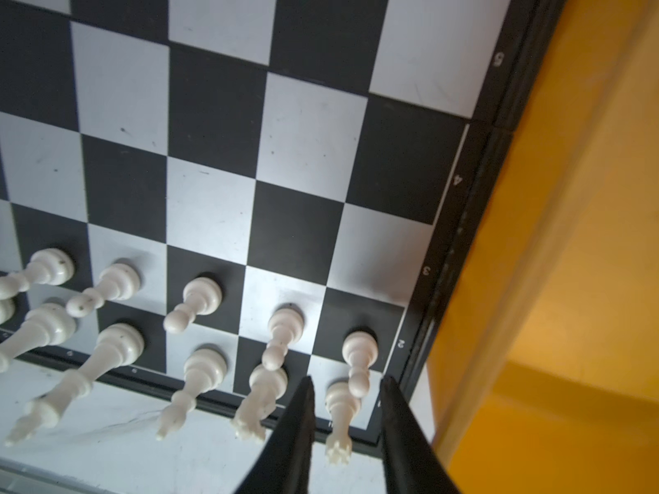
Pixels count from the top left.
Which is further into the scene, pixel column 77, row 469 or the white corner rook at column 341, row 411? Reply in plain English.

Pixel column 77, row 469 is further away.

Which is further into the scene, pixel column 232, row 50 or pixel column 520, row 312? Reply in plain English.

Pixel column 232, row 50 is further away.

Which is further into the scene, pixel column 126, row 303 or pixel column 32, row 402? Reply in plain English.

Pixel column 126, row 303 is further away.

